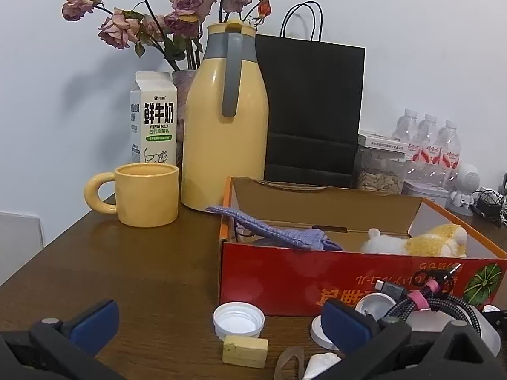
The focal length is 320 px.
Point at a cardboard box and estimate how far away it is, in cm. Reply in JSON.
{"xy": [285, 281], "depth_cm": 25.9}
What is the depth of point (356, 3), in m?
0.567
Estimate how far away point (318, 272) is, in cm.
25.3
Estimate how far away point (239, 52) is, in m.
0.393
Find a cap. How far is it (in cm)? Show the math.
Position in the image: (233, 318)
Edge pixels: (213, 322), (264, 318)
Apparent size = √((264 − 213)² + (322 − 318)²) = 51 px
Actual size ≈ 4.2 cm
Depth = focal length × actual size ÷ apparent size = 320 × 4.2 ÷ 51 = 26.4 cm
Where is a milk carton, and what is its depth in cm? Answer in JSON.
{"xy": [154, 93], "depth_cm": 53.7}
